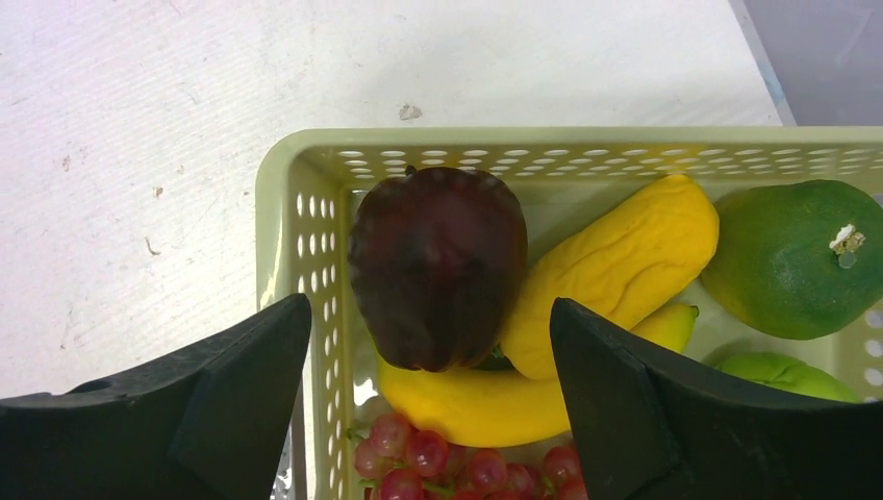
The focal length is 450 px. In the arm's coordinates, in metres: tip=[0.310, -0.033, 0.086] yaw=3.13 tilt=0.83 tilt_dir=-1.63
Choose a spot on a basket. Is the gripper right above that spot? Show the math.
Basket: pixel (311, 166)
Going straight down, the gripper lands at: (427, 298)
Error right in the picture ≈ -0.042 m
Error up in the picture ≈ 0.048 m
Picture right, in the arm's axes = (cos(yaw), sin(yaw)) = (cos(3.13), sin(3.13)) = (-1.000, 0.012)
Picture up, in the arm's axes = (-sin(yaw), cos(yaw)) = (-0.012, -1.000)
Move = error right × picture right + error up × picture up = -0.042 × (-1.000, 0.012) + 0.048 × (-0.012, -1.000) = (0.041, -0.049) m
Target = tip + move = (0.310, -0.033) + (0.041, -0.049) = (0.351, -0.082) m
Length of the move = √(0.041² + (-0.049)²) = 0.064 m
Lined up (within 0.02 m)? 0.064 ≥ 0.02, so no
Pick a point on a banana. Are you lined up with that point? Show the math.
Banana: pixel (469, 407)
Going straight down, the gripper lands at: (427, 298)
Error right in the picture ≈ 0.020 m
Error up in the picture ≈ -0.054 m
Picture right, in the arm's axes = (cos(yaw), sin(yaw)) = (cos(3.13), sin(3.13)) = (-1.000, 0.012)
Picture up, in the arm's axes = (-sin(yaw), cos(yaw)) = (-0.012, -1.000)
Move = error right × picture right + error up × picture up = 0.020 × (-1.000, 0.012) + (-0.054) × (-0.012, -1.000) = (-0.019, 0.054) m
Target = tip + move = (0.310, -0.033) + (-0.019, 0.054) = (0.291, 0.021) m
Length of the move = √((-0.019)² + 0.054²) = 0.057 m
Lined up (within 0.02 m)? 0.057 ≥ 0.02, so no
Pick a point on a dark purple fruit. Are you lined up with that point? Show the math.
Dark purple fruit: pixel (437, 251)
Going straight down, the gripper lands at: (427, 298)
Error right in the picture ≈ 0.004 m
Error up in the picture ≈ 0.017 m
Picture right, in the arm's axes = (cos(yaw), sin(yaw)) = (cos(3.13), sin(3.13)) = (-1.000, 0.012)
Picture up, in the arm's axes = (-sin(yaw), cos(yaw)) = (-0.012, -1.000)
Move = error right × picture right + error up × picture up = 0.004 × (-1.000, 0.012) + 0.017 × (-0.012, -1.000) = (-0.004, -0.017) m
Target = tip + move = (0.310, -0.033) + (-0.004, -0.017) = (0.306, -0.050) m
Length of the move = √((-0.004)² + (-0.017)²) = 0.017 m
Lined up (within 0.02 m)? 0.017 < 0.02, so yes
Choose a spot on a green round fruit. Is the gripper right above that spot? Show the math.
Green round fruit: pixel (781, 261)
Going straight down, the gripper lands at: (427, 298)
Error right in the picture ≈ 0.149 m
Error up in the picture ≈ 0.012 m
Picture right, in the arm's axes = (cos(yaw), sin(yaw)) = (cos(3.13), sin(3.13)) = (-1.000, 0.012)
Picture up, in the arm's axes = (-sin(yaw), cos(yaw)) = (-0.012, -1.000)
Move = error right × picture right + error up × picture up = 0.149 × (-1.000, 0.012) + 0.012 × (-0.012, -1.000) = (-0.149, -0.010) m
Target = tip + move = (0.310, -0.033) + (-0.149, -0.010) = (0.161, -0.043) m
Length of the move = √((-0.149)² + (-0.010)²) = 0.149 m
Lined up (within 0.02 m)? 0.149 ≥ 0.02, so no
